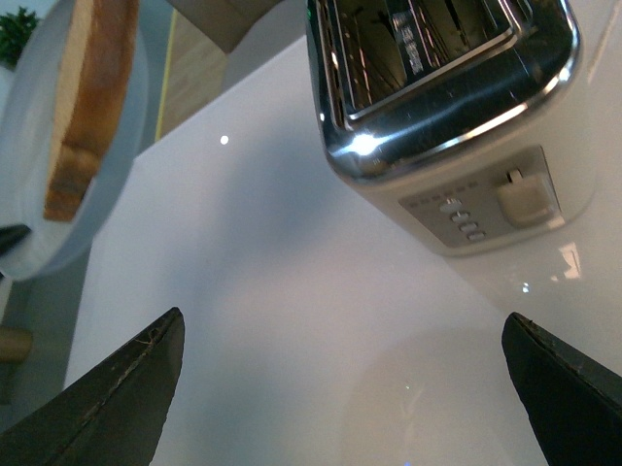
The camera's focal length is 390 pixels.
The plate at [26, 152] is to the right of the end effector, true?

No.

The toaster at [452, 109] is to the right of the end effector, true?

Yes.

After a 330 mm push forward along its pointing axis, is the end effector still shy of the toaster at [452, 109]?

No.

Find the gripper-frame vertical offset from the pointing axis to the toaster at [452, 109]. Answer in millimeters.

26 up

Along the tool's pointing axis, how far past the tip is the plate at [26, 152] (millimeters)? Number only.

220

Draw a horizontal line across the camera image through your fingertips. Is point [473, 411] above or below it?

Below.

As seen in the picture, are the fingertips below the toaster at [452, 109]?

Yes.

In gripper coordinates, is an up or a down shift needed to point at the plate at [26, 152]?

down

